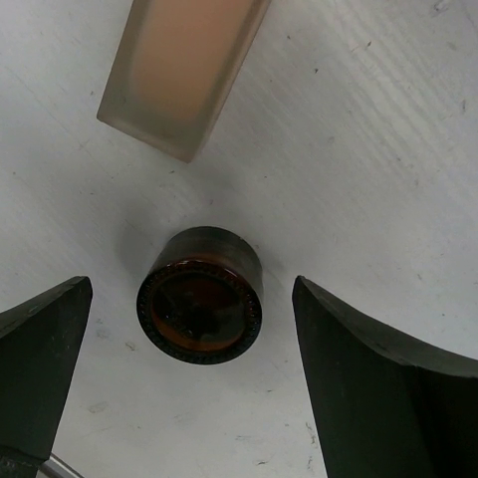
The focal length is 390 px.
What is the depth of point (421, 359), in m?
0.075
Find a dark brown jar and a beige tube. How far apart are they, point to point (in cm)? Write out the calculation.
Dark brown jar: at (199, 296), depth ≈ 13.8 cm
Beige tube: at (182, 70), depth ≈ 10.6 cm
Difference across the image ≈ 6.6 cm
Depth difference = 13.8 - 10.6 = 3.2 cm
Straight-line distance = √(difference across the image² + depth difference²) = √(6.6² + 3.2²) = 7.3 cm
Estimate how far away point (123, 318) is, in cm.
18.6
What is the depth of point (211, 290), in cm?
13.6
